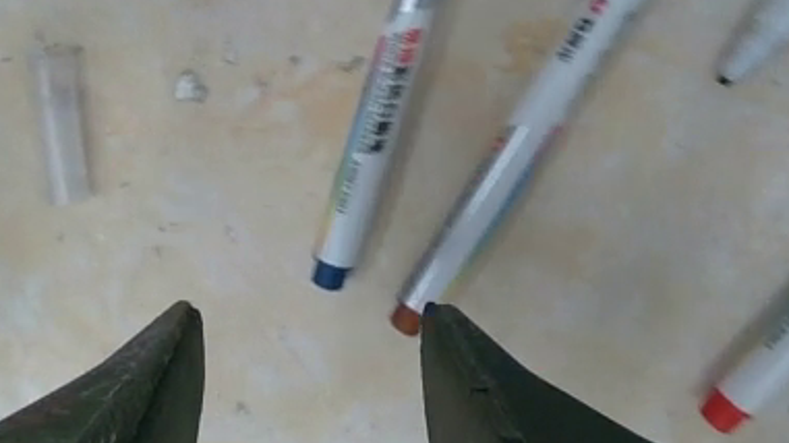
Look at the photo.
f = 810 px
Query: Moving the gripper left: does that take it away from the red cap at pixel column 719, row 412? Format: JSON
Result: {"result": true}
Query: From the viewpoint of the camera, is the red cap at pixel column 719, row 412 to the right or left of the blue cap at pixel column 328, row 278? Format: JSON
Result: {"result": "right"}
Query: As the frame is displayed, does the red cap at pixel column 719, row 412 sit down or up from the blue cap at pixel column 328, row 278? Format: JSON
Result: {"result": "down"}
